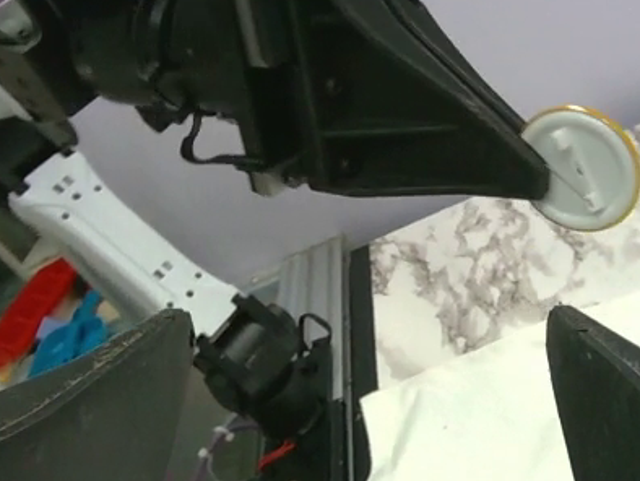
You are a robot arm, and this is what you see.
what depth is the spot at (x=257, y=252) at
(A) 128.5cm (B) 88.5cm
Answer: (B)
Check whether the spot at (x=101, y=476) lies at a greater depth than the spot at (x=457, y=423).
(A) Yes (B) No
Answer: (B)
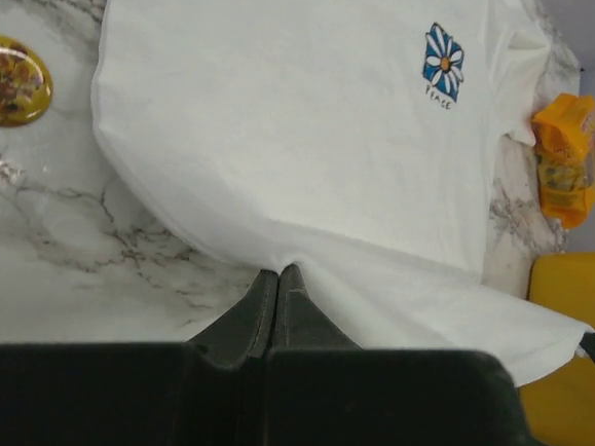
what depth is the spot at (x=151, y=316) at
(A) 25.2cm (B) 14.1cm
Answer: (A)
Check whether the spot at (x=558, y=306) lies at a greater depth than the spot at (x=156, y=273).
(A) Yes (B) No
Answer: (A)
